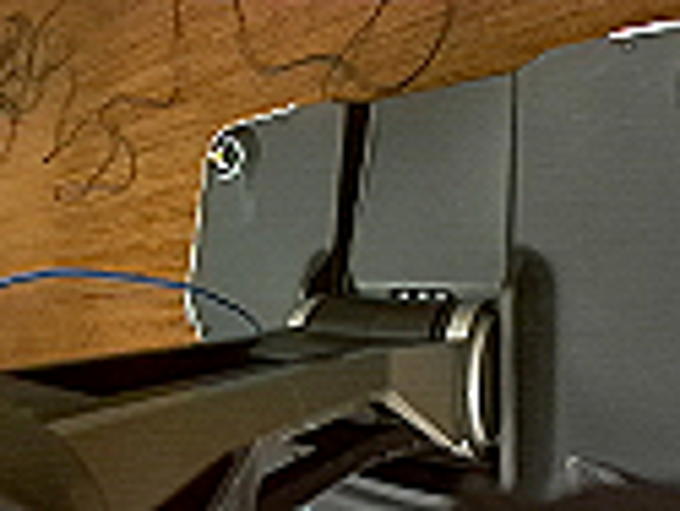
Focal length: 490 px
Which of the two, the spot at (x=677, y=377) or the spot at (x=546, y=111), is further from the camera? Answer: spot at (x=546, y=111)
What is the direct line distance between the spot at (x=503, y=296) and the spot at (x=378, y=486), in m? A rough figure will do. Number only. Answer: 0.20
Check whether the distance from the camera to the spot at (x=503, y=296) is below 0.8 meters. Answer: yes
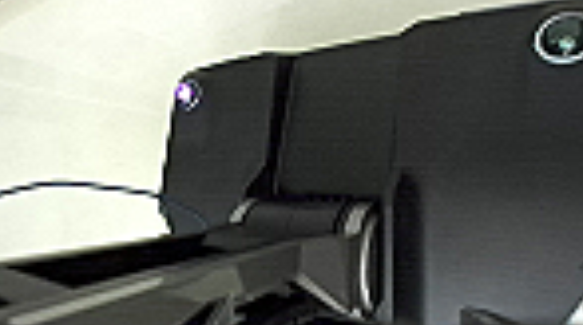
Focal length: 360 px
Which of the two, the spot at (x=196, y=319) or the spot at (x=418, y=311), is further from the camera? Answer: spot at (x=418, y=311)
What is the direct line distance between the spot at (x=426, y=180) and the spot at (x=418, y=53), in m? A rough figure will do. Number only. Answer: 0.16
Check whether the distance from the camera to the spot at (x=418, y=53) is below 0.9 meters. Answer: yes
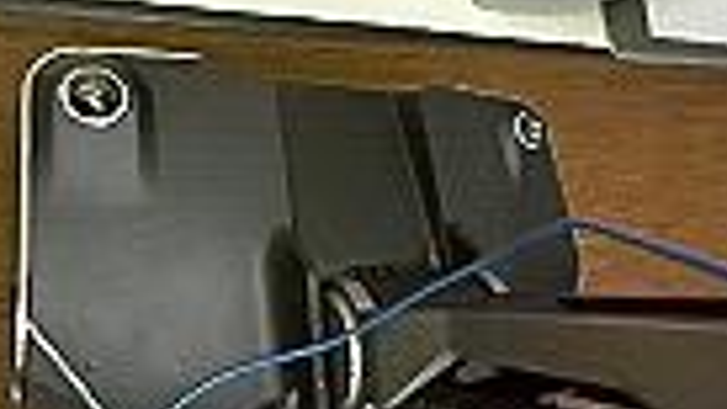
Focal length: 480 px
Which of the two, the spot at (x=257, y=241) or the spot at (x=490, y=374), is further from the camera? Answer: spot at (x=257, y=241)
What is the direct line distance between the spot at (x=490, y=374) and the spot at (x=61, y=61), in m? A rough figure will do. Number only. Answer: 0.45
Check whether the distance from the camera to the spot at (x=501, y=193) is below 0.3 meters. Answer: no
